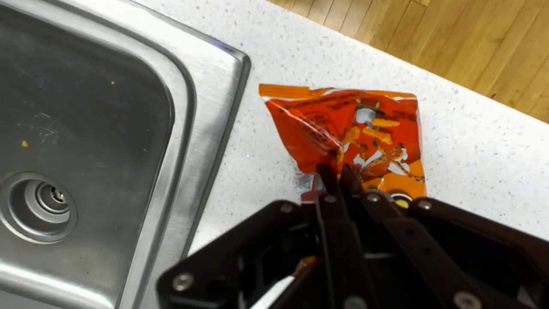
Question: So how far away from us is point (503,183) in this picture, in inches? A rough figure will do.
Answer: roughly 12 in

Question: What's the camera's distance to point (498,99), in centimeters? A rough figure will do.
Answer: roughly 119 cm

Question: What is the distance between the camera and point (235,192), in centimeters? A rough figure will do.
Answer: roughly 30 cm

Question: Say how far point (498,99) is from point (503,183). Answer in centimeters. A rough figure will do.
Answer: roughly 112 cm

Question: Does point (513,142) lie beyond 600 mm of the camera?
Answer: no

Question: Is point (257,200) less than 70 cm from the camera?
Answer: yes

